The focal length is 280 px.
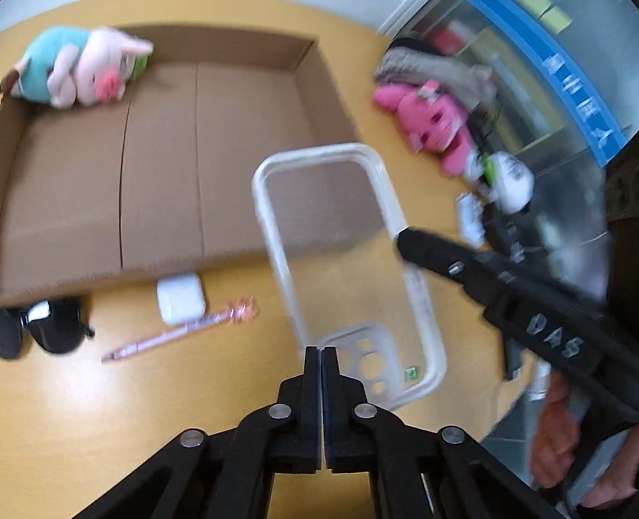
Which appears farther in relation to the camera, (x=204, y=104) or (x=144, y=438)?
(x=204, y=104)

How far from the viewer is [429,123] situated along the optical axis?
44.4cm

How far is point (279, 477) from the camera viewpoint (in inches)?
8.85

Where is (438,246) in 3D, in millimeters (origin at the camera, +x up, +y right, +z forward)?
(7, 57, 127)

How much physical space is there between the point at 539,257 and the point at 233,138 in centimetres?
76.8

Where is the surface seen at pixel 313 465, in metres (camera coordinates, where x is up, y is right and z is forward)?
(-0.056, -0.002, 0.061)

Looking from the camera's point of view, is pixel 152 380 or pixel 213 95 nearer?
pixel 152 380

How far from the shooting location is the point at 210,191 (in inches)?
11.18

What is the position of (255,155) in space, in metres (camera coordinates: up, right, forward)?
(0.130, -0.079, 0.326)

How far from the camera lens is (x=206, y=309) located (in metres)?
0.25

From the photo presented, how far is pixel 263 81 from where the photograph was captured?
0.38 metres

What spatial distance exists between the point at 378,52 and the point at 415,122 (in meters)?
0.40

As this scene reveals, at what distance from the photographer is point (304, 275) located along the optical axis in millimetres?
315

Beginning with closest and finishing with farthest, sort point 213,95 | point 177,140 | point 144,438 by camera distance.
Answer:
point 144,438 → point 177,140 → point 213,95

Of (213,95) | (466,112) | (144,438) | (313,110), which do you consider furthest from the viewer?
(466,112)

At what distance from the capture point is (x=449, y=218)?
19.42 inches

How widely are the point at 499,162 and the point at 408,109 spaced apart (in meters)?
0.28

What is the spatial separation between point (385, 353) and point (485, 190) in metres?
0.57

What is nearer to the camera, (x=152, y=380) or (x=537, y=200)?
(x=152, y=380)

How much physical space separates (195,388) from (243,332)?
0.244 feet

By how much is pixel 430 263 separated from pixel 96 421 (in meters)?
0.30

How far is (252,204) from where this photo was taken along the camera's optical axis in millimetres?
304

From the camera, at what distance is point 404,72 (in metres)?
0.50
